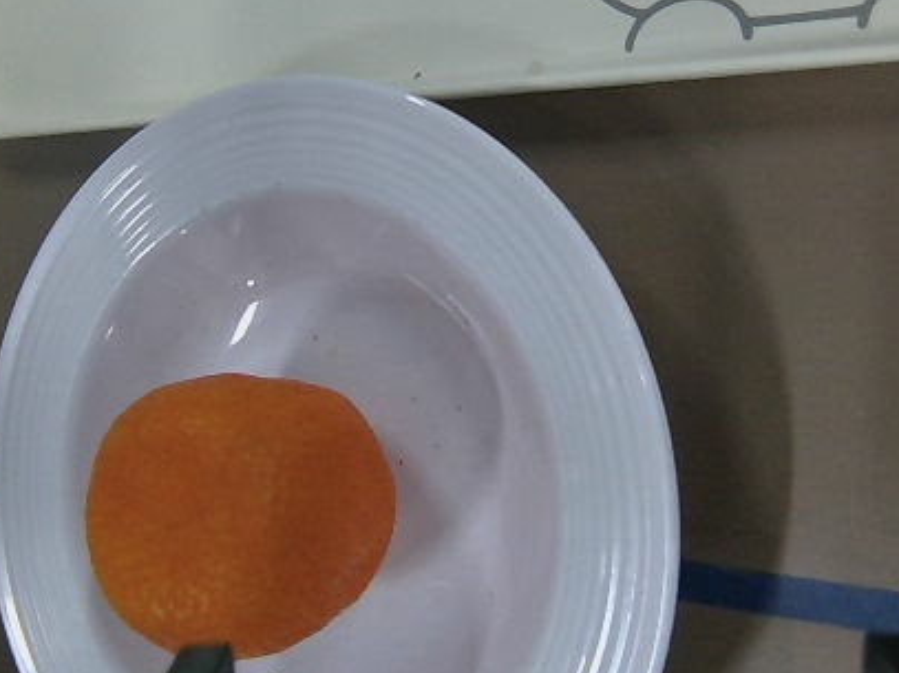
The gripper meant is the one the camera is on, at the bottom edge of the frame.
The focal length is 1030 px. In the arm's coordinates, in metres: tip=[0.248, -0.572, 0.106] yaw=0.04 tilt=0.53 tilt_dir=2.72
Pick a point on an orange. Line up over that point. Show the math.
Orange: pixel (244, 499)
Where the gripper would land: (671, 589)
Offset right in the picture ≈ -0.085 m
Offset up in the picture ≈ 0.020 m
Picture right, in the arm's axes = (cos(yaw), sin(yaw)) = (cos(0.04), sin(0.04)) = (0.999, 0.040)
Picture up, in the arm's axes = (-sin(yaw), cos(yaw)) = (-0.040, 0.999)
Move = offset right × picture right + offset up × picture up = -0.085 × (0.999, 0.040) + 0.020 × (-0.040, 0.999) = (-0.086, 0.017) m
Goal = tip + move = (0.248, -0.572) + (-0.086, 0.017) = (0.162, -0.555) m
Length of the move = √((-0.086)² + 0.017²) = 0.088 m
Lined up before the move (within 0.02 m)? 0.088 ≥ 0.02, so no
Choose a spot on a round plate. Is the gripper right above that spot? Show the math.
Round plate: pixel (321, 230)
Where the gripper would land: (671, 589)
Offset right in the picture ≈ -0.097 m
Offset up in the picture ≈ 0.089 m
Picture right, in the arm's axes = (cos(yaw), sin(yaw)) = (cos(0.04), sin(0.04)) = (0.999, 0.040)
Picture up, in the arm's axes = (-sin(yaw), cos(yaw)) = (-0.040, 0.999)
Move = offset right × picture right + offset up × picture up = -0.097 × (0.999, 0.040) + 0.089 × (-0.040, 0.999) = (-0.100, 0.085) m
Goal = tip + move = (0.248, -0.572) + (-0.100, 0.085) = (0.148, -0.487) m
Length of the move = √((-0.100)² + 0.085²) = 0.131 m
Lined up (within 0.02 m)? 0.131 ≥ 0.02, so no
